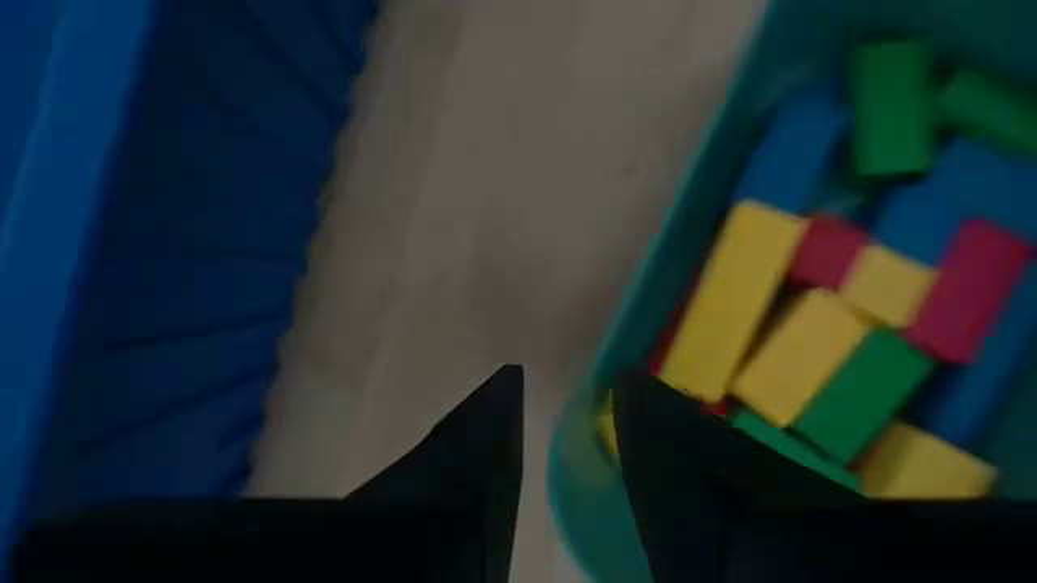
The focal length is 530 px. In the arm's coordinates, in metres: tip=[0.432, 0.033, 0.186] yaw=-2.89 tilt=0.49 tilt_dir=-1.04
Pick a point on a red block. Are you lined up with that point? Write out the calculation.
Red block: at (984, 259)
Spot straight below the gripper: (590, 370)
Gap right in the picture ≈ 0.171 m
Gap up in the picture ≈ 0.048 m
Picture right, in the arm's axes = (cos(yaw), sin(yaw)) = (cos(-2.89), sin(-2.89)) = (-0.969, -0.249)
Picture up, in the arm's axes = (-sin(yaw), cos(yaw)) = (0.249, -0.969)
Move = gap right · picture right + gap up · picture up = 0.171 · (-0.969, -0.249) + 0.048 · (0.249, -0.969) = (-0.154, -0.089) m
New position = tip + move = (0.432, 0.033) + (-0.154, -0.089) = (0.278, -0.056) m
Distance to move = √((-0.154)² + (-0.089)²) = 0.178 m
Lined up (within 0.02 m)? 0.178 ≥ 0.02, so no
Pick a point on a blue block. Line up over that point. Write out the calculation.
Blue block: at (794, 154)
Spot straight below the gripper: (590, 370)
Gap right in the picture ≈ 0.095 m
Gap up in the picture ≈ 0.098 m
Picture right, in the arm's axes = (cos(yaw), sin(yaw)) = (cos(-2.89), sin(-2.89)) = (-0.969, -0.249)
Picture up, in the arm's axes = (-sin(yaw), cos(yaw)) = (0.249, -0.969)
Move = gap right · picture right + gap up · picture up = 0.095 · (-0.969, -0.249) + 0.098 · (0.249, -0.969) = (-0.068, -0.119) m
New position = tip + move = (0.432, 0.033) + (-0.068, -0.119) = (0.364, -0.086) m
Distance to move = √((-0.068)² + (-0.119)²) = 0.137 m
Lined up to begin with (within 0.02 m)? 0.137 ≥ 0.02, so no
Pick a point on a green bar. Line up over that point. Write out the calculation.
Green bar: at (862, 397)
Spot straight below the gripper: (590, 370)
Gap right in the picture ≈ 0.121 m
Gap up in the picture ≈ -0.011 m
Picture right, in the arm's axes = (cos(yaw), sin(yaw)) = (cos(-2.89), sin(-2.89)) = (-0.969, -0.249)
Picture up, in the arm's axes = (-sin(yaw), cos(yaw)) = (0.249, -0.969)
Move = gap right · picture right + gap up · picture up = 0.121 · (-0.969, -0.249) + (-0.011) · (0.249, -0.969) = (-0.120, -0.019) m
New position = tip + move = (0.432, 0.033) + (-0.120, -0.019) = (0.312, 0.014) m
Distance to move = √((-0.120)² + (-0.019)²) = 0.121 m
Lined up to begin with (within 0.02 m)? 0.121 ≥ 0.02, so no
